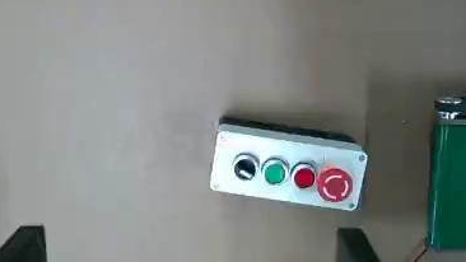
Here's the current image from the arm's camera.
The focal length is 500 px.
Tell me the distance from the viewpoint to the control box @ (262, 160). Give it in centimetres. 55.4 cm
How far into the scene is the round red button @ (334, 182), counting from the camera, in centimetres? 53.7 cm
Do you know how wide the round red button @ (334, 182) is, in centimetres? 3.6 cm
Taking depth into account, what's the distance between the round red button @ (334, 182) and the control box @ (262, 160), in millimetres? 81 mm
